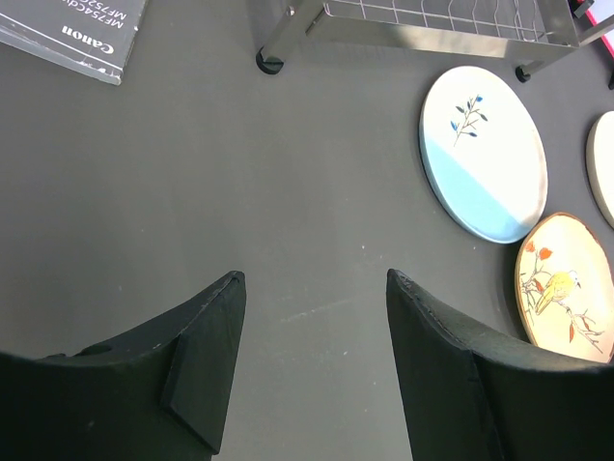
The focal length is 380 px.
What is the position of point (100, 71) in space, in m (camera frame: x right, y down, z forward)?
(-0.139, -0.107, 0.254)

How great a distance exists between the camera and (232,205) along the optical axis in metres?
0.289

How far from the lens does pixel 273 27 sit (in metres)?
0.335

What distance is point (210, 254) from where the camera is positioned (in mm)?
276

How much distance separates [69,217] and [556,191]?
21.91 inches

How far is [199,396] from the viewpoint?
0.093 metres

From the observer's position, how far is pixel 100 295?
23.9cm

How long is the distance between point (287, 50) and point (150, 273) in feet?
0.668

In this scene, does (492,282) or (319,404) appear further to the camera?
(492,282)

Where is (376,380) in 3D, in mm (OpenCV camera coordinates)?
(59, 129, 323)

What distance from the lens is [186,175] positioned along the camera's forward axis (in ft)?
0.910

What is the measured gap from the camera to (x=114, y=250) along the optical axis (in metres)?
0.247

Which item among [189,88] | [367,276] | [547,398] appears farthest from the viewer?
[367,276]

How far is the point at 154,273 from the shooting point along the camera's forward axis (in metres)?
0.256

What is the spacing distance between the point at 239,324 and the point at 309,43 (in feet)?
0.979

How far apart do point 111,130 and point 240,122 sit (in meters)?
0.095

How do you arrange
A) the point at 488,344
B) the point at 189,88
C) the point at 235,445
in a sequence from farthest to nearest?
1. the point at 189,88
2. the point at 235,445
3. the point at 488,344

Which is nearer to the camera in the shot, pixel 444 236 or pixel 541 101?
pixel 444 236

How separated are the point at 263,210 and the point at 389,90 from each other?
196 millimetres

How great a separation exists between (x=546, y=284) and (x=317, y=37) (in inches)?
15.06

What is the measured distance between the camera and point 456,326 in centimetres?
8.9

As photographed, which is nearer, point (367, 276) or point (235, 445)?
point (235, 445)

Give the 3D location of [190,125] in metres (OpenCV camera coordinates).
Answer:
(-0.088, -0.079, 0.285)
